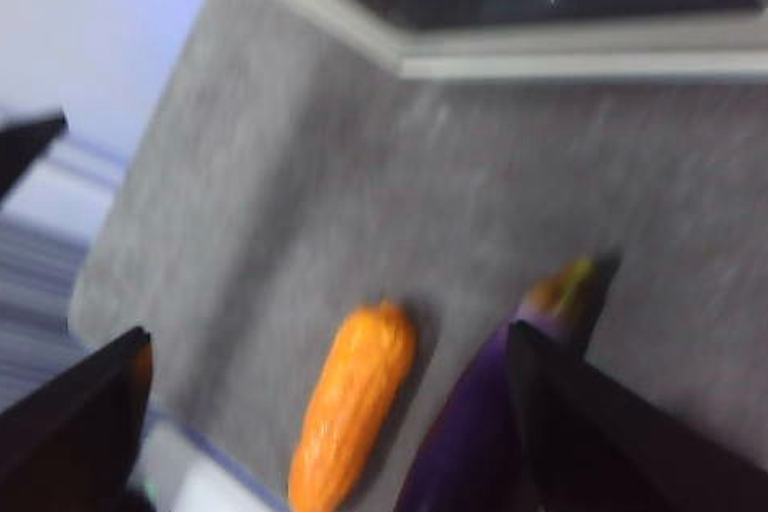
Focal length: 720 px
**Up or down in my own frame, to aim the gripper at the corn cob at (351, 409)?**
down

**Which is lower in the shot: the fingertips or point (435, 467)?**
point (435, 467)

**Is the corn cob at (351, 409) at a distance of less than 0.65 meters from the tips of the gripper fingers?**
yes

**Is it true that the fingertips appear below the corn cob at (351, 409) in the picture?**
no

